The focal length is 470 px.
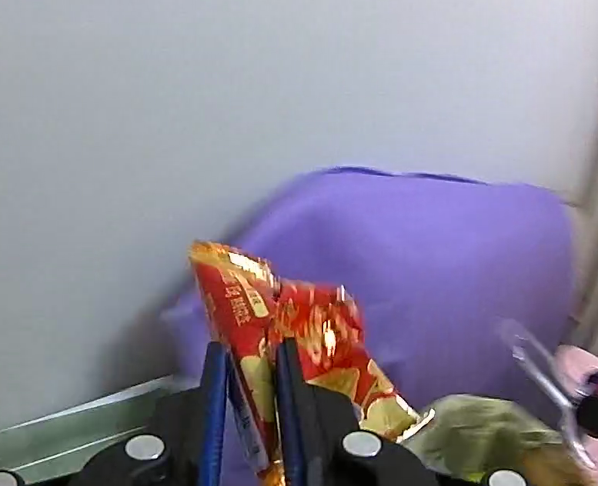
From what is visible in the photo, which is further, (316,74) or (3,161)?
(316,74)

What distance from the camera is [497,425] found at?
0.454 meters

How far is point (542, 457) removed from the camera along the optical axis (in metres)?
0.414

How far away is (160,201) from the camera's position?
0.354 meters

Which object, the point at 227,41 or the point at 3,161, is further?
the point at 227,41

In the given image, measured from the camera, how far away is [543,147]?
1065 millimetres

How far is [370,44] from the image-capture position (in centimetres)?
45.1

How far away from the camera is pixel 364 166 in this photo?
0.530 m

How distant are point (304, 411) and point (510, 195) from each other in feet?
2.830

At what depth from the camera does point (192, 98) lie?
1.096 feet

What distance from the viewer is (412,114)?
21.96 inches

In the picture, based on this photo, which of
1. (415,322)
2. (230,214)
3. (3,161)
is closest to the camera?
(3,161)

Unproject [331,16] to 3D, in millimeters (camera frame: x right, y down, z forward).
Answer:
(33, -205, 396)

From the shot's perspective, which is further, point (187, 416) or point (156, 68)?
point (156, 68)

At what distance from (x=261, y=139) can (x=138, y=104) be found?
124mm

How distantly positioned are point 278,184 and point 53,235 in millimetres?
213

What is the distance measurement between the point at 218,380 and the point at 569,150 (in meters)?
1.528

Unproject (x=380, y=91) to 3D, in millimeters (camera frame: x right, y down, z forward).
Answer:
(91, -164, 494)

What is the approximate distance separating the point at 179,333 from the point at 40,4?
252 millimetres

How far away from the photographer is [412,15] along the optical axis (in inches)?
18.92

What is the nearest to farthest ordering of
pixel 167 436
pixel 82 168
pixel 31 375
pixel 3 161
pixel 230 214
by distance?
pixel 167 436
pixel 3 161
pixel 82 168
pixel 31 375
pixel 230 214

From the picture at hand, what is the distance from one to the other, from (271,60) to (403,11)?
7.76 inches

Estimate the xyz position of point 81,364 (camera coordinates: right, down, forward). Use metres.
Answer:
(-0.181, 0.103, 0.359)
